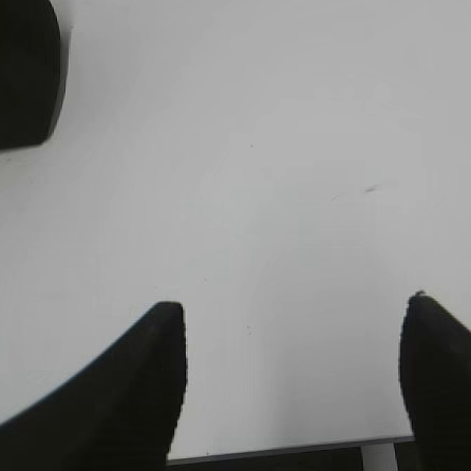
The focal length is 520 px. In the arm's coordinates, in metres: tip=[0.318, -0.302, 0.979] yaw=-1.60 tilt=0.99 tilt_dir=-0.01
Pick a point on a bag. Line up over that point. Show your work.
Bag: pixel (2, 72)
Spot straight below the gripper: (304, 451)
Error right in the image ≈ -0.175 m
Error up in the image ≈ 0.211 m
Image right, in the arm's axes = (cos(yaw), sin(yaw)) = (cos(-1.60), sin(-1.60)) = (-0.029, -1.000)
Image up, in the arm's axes = (-sin(yaw), cos(yaw)) = (1.000, -0.029)
Move = error right × image right + error up × image up = -0.175 × (-0.029, -1.000) + 0.211 × (1.000, -0.029) = (0.216, 0.169) m
Target = tip + move = (0.318, -0.302) + (0.216, 0.169) = (0.534, -0.133) m
Length of the move = √(0.216² + 0.169²) = 0.274 m
Lined up already (within 0.02 m)? 0.274 ≥ 0.02, so no
